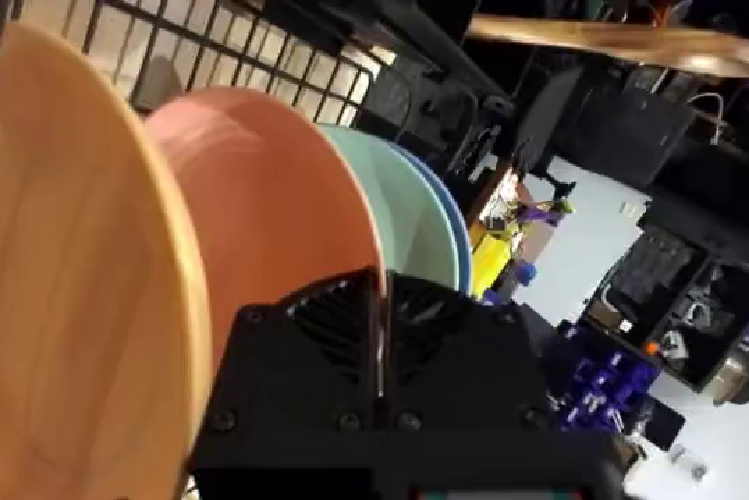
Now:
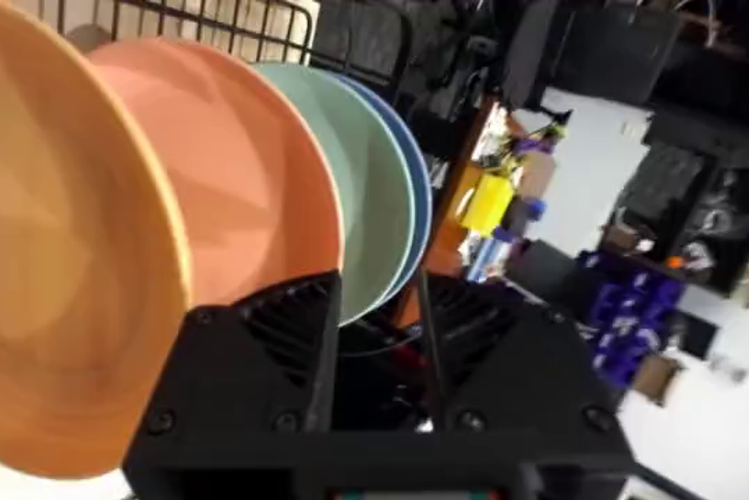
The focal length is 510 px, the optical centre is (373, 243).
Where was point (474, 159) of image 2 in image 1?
[480, 219]
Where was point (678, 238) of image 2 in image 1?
[659, 324]
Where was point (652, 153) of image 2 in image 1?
[645, 237]
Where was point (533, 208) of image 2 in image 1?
[525, 272]
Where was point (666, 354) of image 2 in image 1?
[630, 438]
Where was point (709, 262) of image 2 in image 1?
[684, 353]
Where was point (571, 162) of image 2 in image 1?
[566, 231]
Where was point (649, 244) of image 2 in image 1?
[629, 325]
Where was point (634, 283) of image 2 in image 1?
[609, 362]
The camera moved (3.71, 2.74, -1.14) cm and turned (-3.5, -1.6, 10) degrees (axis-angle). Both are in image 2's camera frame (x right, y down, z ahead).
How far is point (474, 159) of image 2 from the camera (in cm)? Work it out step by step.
In image 1: (480, 219)
Lens distortion: small
Corrected for the turn = (480, 219) rotated by (3.5, 1.6, -10) degrees = (487, 168)
Parallax in x = 487 − 474 = 13 px
Pixels from centre = 487 − 373 = 114 px
Depth = (focal length × move right − pixels from centre × move ahead) ÷ parallax = (510 × 3.71 − 114 × (-1.14)) ÷ 13 = (1892.1 − (-129.96)) ÷ 13 = 2022.06 ÷ 13 = 155.5 cm
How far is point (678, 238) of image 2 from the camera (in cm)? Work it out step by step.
In image 1: (659, 324)
Lens distortion: small
Corrected for the turn = (659, 324) rotated by (3.5, 1.6, -10) degrees = (684, 241)
Parallax in x = 684 − 678 = 6 px, too small to triangulate
Depth ≈ 413.4 cm
